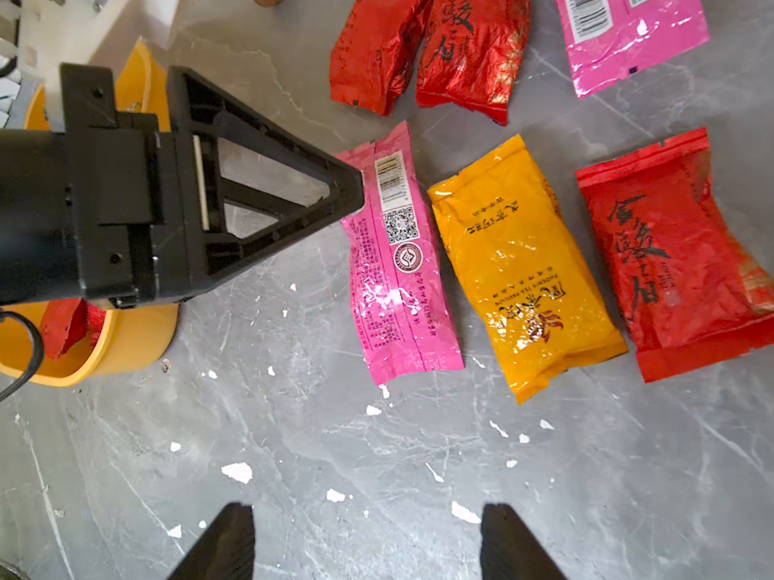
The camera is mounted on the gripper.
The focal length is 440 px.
The yellow sachet near 513,253, length end to end?
a) 10.5 cm
b) 20.9 cm

a

If I drew a straight line from the pink tea bag near 408,340 to the yellow sachet near 513,253, how long would it be?
a) 12.5 cm
b) 7.2 cm

b

